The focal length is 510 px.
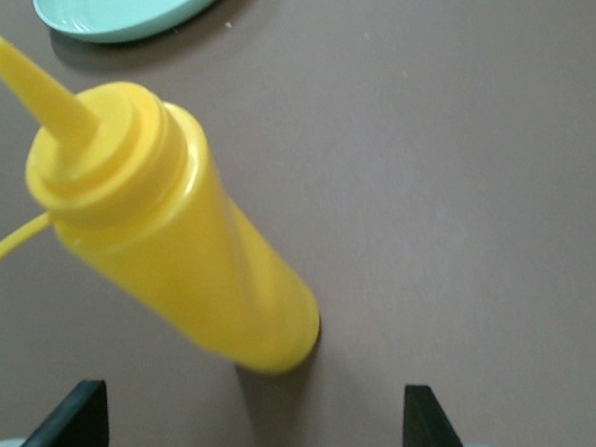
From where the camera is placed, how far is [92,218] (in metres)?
0.112

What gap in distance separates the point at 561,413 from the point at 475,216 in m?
0.092

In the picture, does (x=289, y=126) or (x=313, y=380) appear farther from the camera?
(x=289, y=126)

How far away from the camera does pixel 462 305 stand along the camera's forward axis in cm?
22.4

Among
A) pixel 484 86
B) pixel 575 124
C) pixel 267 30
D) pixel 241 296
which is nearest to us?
pixel 241 296

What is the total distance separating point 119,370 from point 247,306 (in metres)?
0.120

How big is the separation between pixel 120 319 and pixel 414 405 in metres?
0.180

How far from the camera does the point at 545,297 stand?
0.711ft

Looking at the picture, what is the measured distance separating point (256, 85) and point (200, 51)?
6.2 cm

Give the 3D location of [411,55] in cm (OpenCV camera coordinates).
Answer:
(6.8, -10.1, 30.2)

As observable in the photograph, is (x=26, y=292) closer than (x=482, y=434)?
No

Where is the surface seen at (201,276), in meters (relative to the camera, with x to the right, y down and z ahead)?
(-0.026, 0.014, 0.139)

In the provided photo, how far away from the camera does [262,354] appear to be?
0.197m

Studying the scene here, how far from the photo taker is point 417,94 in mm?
287

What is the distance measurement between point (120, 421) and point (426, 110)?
8.81 inches

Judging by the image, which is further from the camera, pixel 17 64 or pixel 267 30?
pixel 267 30

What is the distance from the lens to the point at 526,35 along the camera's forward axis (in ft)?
0.943

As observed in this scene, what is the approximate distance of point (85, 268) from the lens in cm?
28.8

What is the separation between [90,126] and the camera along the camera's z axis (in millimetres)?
109

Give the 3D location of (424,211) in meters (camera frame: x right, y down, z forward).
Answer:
(0.062, -0.006, 0.251)

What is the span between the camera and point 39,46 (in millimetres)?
411

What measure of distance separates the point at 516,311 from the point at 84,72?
0.337 metres

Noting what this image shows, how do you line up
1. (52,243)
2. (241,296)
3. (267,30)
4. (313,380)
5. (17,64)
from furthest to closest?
(267,30)
(52,243)
(313,380)
(241,296)
(17,64)
